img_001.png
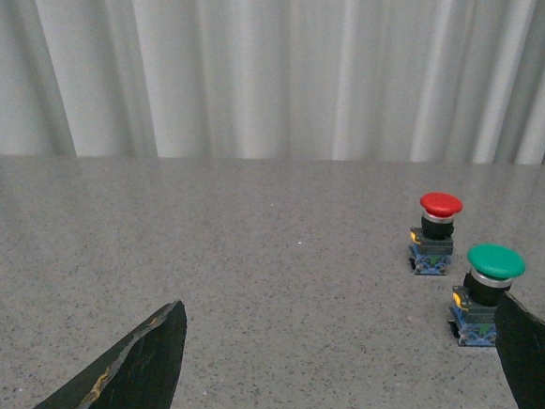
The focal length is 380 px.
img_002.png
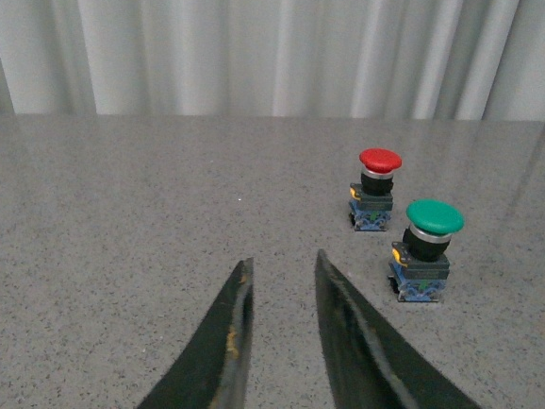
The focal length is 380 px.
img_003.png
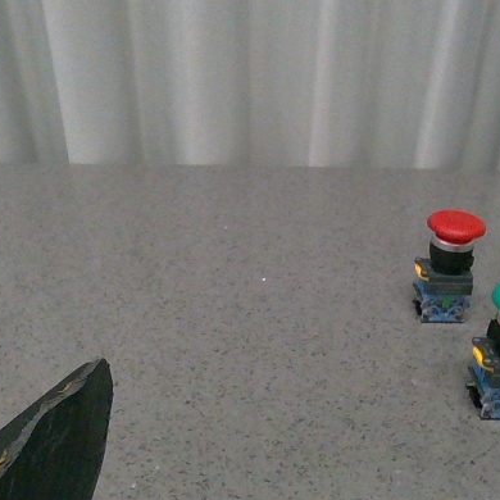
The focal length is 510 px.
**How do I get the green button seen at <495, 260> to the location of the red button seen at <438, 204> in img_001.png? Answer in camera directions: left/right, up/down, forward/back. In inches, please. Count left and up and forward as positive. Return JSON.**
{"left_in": 0.5, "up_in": 1.8, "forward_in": 3.0}

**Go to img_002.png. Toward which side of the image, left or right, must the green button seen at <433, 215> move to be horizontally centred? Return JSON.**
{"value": "left"}

